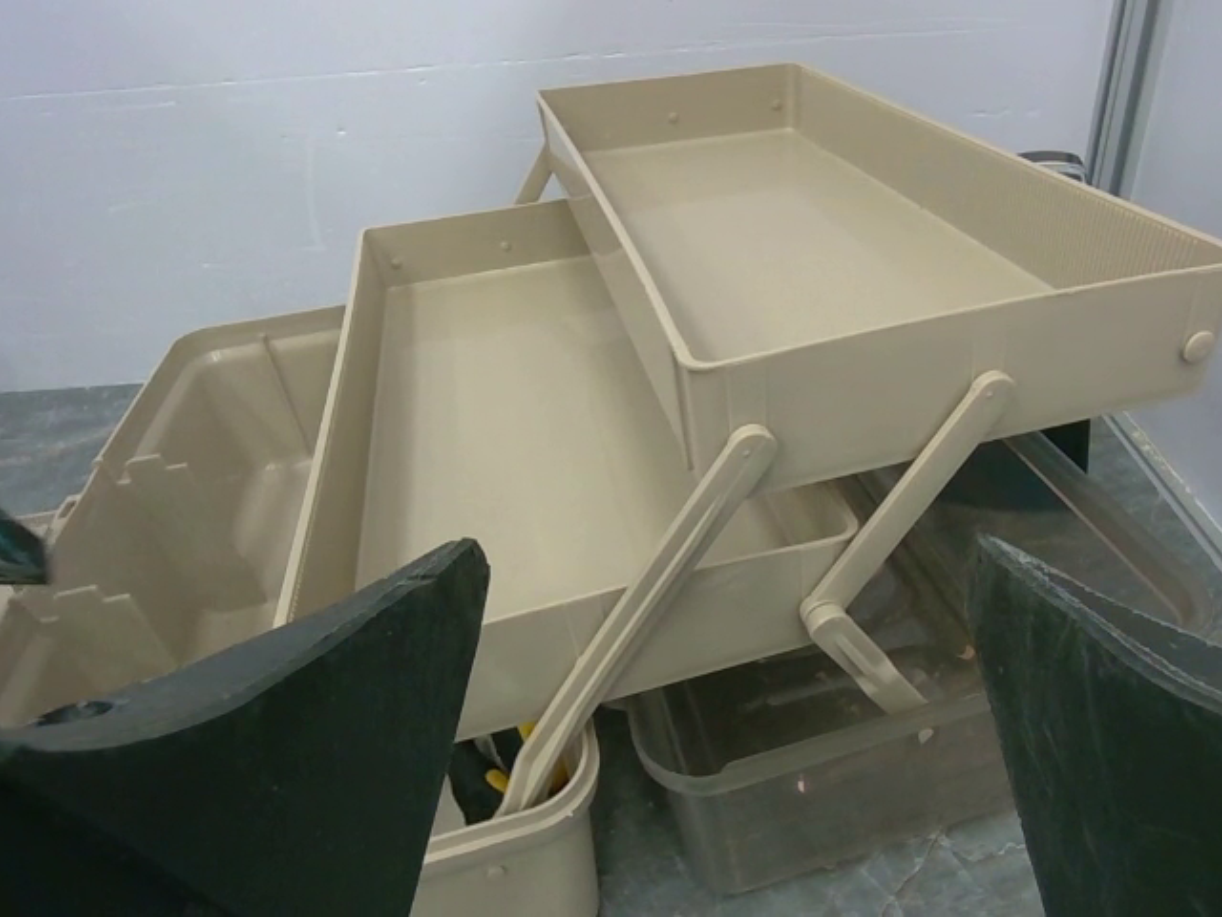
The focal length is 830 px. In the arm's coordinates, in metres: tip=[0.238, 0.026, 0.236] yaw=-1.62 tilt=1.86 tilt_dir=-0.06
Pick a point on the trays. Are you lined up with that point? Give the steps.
Trays: at (785, 249)
Going straight down, the gripper lands at: (750, 867)
Error right in the picture ≈ 0.024 m
Error up in the picture ≈ 0.250 m
Picture right, in the arm's axes = (cos(yaw), sin(yaw)) = (cos(-1.62), sin(-1.62)) = (-0.049, -0.999)
Picture up, in the arm's axes = (-sin(yaw), cos(yaw)) = (0.999, -0.049)
Move = error right × picture right + error up × picture up = 0.024 × (-0.049, -0.999) + 0.250 × (0.999, -0.049) = (0.249, -0.036) m
New position = tip + move = (0.238, 0.026) + (0.249, -0.036) = (0.487, -0.010) m
Length of the move = √(0.249² + (-0.036)²) = 0.252 m
Lined up (within 0.02 m)? 0.252 ≥ 0.02, so no
